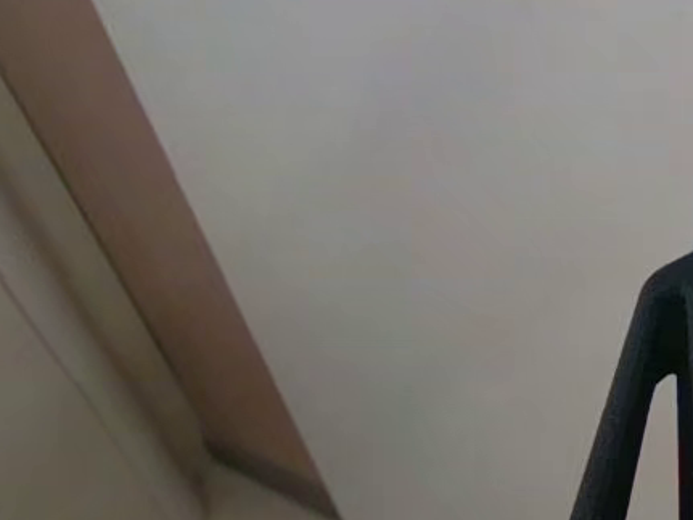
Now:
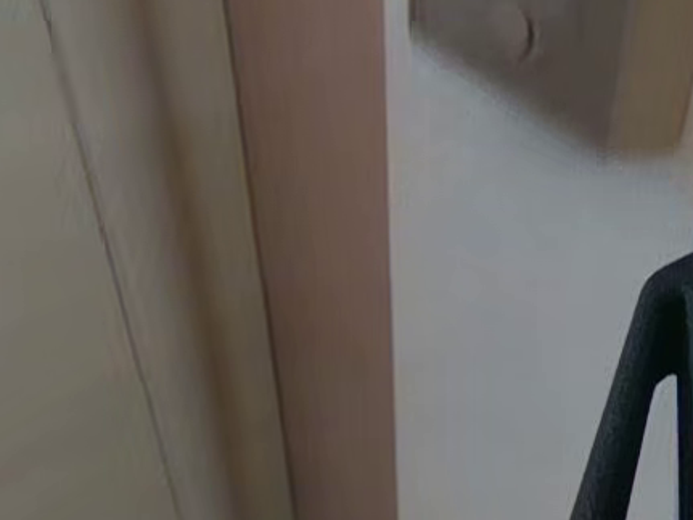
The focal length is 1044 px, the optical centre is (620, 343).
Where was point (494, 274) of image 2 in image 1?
out of view
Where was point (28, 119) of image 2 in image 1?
out of view
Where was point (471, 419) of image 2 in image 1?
[143, 6]
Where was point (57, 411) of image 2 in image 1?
out of view
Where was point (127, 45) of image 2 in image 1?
out of view
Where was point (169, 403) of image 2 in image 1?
[3, 266]
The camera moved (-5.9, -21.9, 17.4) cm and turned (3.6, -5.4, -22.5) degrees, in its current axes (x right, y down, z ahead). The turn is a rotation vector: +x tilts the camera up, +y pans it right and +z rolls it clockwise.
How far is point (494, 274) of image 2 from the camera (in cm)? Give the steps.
In image 1: out of view, so can't triangulate
Depth ≈ 29.5 cm
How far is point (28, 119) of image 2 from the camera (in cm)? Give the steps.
In image 1: out of view, so can't triangulate
Depth ≈ 52.7 cm
